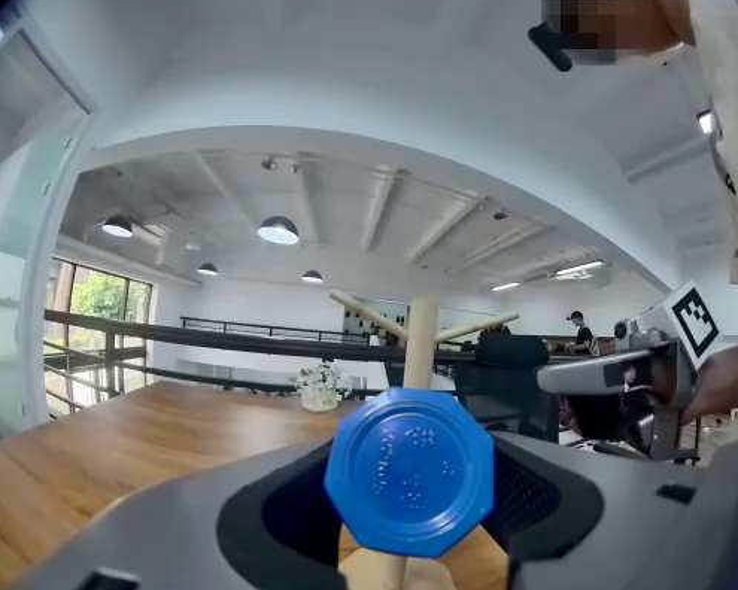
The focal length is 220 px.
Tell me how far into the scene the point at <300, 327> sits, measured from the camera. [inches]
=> 268.5 in
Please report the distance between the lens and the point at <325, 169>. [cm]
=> 375.0 cm
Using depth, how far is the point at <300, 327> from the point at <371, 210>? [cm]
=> 405.6 cm
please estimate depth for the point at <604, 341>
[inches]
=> 131.6 in
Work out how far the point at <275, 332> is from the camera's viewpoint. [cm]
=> 669.9 cm
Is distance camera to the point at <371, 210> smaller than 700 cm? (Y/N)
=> Y
